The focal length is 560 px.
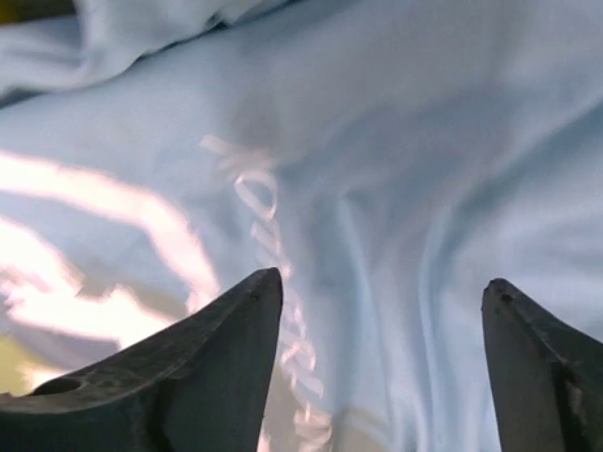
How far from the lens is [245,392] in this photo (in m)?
0.115

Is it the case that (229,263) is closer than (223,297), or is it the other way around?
(223,297)

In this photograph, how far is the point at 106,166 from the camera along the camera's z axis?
0.624ft

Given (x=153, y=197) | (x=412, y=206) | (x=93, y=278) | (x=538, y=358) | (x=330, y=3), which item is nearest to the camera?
(x=538, y=358)

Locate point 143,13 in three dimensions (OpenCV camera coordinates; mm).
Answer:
(-38, -52, 146)

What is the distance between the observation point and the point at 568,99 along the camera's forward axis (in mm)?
146

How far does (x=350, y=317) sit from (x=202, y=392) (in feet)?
0.383

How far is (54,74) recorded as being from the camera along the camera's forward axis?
0.168m

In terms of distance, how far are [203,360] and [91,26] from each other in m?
0.096

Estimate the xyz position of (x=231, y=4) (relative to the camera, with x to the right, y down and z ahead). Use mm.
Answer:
(-18, -58, 150)

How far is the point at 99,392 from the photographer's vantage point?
7.3 cm

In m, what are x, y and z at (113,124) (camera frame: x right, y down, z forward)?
(-0.056, -0.031, 0.182)

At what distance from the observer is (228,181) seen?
18.5 centimetres

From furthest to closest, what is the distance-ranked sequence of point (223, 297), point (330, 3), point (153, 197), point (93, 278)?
point (93, 278) > point (153, 197) > point (330, 3) > point (223, 297)

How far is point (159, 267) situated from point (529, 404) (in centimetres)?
14.8

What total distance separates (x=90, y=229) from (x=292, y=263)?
7.1 centimetres

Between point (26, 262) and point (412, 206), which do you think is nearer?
point (412, 206)

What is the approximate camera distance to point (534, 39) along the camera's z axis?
141 mm

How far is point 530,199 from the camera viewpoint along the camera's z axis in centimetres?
16.3

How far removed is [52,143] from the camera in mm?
188

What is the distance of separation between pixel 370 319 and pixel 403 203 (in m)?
0.048

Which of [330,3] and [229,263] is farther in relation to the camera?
[229,263]

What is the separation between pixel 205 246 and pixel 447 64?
0.102m
